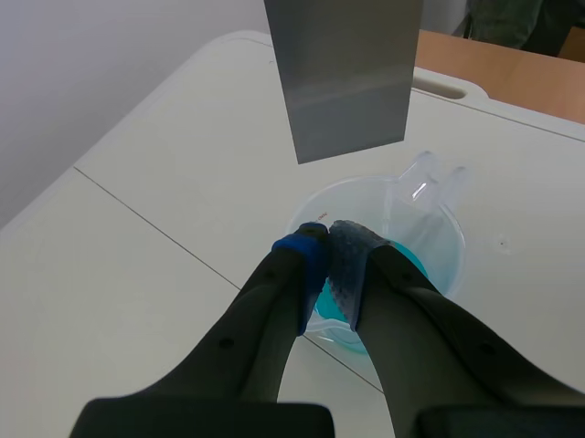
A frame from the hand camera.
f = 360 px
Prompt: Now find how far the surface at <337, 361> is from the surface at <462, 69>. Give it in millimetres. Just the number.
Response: 546

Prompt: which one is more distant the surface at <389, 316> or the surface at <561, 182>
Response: surface at <561, 182>

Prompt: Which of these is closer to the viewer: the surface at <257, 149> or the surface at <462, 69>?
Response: surface at <257, 149>

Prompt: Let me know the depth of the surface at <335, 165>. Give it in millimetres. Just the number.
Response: 327

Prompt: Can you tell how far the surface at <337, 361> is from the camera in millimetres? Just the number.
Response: 241

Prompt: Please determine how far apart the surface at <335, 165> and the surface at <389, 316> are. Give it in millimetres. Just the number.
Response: 249

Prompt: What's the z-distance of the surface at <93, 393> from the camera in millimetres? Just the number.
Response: 264

